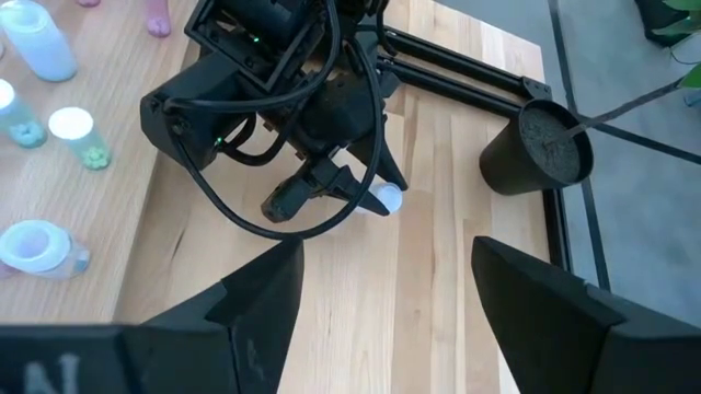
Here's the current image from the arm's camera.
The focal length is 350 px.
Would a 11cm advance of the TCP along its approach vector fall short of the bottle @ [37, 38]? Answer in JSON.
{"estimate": true}
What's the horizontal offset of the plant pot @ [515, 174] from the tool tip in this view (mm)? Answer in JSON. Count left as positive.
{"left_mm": -202}
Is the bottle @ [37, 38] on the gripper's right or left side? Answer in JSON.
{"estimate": "left"}
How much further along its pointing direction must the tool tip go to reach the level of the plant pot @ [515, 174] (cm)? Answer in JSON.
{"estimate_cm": 34.8}
